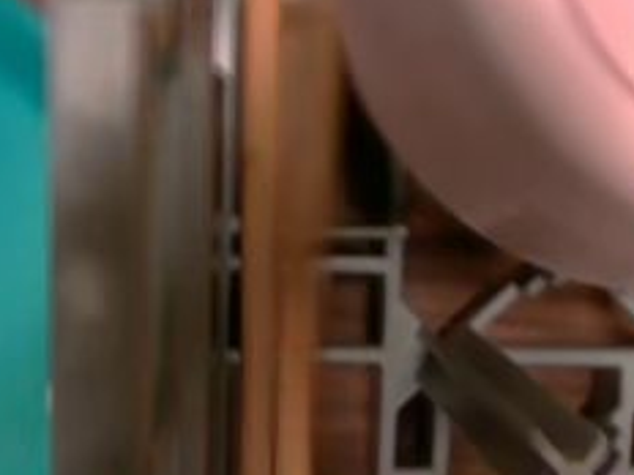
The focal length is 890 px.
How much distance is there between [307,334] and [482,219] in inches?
2.11

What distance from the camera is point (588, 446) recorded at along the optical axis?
0.387ft

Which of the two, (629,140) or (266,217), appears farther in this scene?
(266,217)

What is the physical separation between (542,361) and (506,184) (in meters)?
0.072

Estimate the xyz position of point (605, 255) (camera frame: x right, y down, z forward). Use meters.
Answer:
(0.044, 0.003, 0.134)

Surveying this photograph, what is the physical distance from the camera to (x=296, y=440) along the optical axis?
182 millimetres

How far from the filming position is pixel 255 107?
0.566 feet

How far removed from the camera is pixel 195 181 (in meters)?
0.170

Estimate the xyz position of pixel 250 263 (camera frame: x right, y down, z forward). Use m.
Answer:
(-0.013, 0.005, 0.176)

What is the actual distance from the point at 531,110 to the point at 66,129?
0.179ft

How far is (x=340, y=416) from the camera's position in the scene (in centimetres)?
18.7

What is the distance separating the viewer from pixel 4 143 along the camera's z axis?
0.627ft

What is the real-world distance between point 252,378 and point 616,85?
98 mm

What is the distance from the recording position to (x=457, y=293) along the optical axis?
0.612 feet

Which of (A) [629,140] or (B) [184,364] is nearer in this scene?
(A) [629,140]

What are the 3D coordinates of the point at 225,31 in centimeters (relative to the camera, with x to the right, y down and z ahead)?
(-1.7, -3.8, 17.0)

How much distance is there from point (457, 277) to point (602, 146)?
0.081 metres

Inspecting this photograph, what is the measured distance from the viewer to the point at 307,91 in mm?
176

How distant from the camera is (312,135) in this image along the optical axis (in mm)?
177
